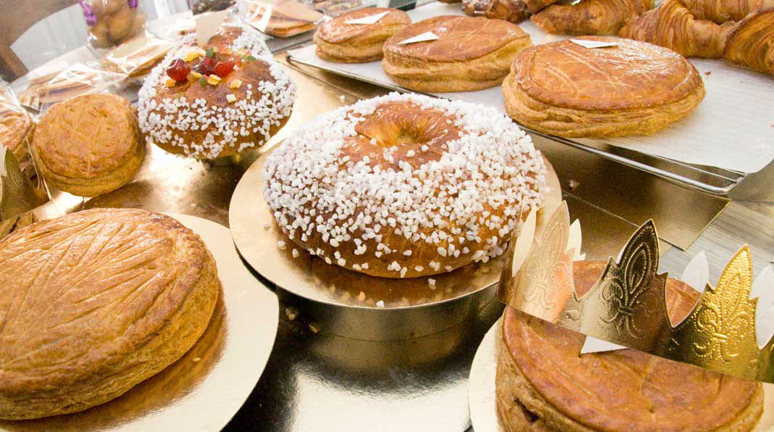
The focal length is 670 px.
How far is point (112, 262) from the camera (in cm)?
52.2
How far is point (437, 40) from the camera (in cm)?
91.0
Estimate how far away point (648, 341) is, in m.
0.42
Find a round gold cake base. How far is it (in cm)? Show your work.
Pixel: (359, 284)
Endpoints: (238, 247), (488, 300)
Size in pixels = sqrt((488 - 238)^2 + (300 - 247)^2) = 256 px
True size: about 23.0 cm
Depth = focal length * true size / size in pixels = 670 * 23.0 / 256 = 60.2 cm
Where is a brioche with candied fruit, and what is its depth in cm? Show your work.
Pixel: (216, 95)
Endpoints: (140, 122), (285, 72)
Size in pixels = sqrt((285 - 140)^2 + (122 - 72)^2) = 153 px
True size: about 17.2 cm
Depth = focal length * true size / size in pixels = 670 * 17.2 / 153 = 75.3 cm
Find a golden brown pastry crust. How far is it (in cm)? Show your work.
Pixel: (600, 89)
Endpoints: (502, 89), (704, 88)
Size in pixels = sqrt((704 - 502)^2 + (89 - 88)^2) = 202 px
True size: about 22.6 cm
Depth = focal length * true size / size in pixels = 670 * 22.6 / 202 = 75.0 cm
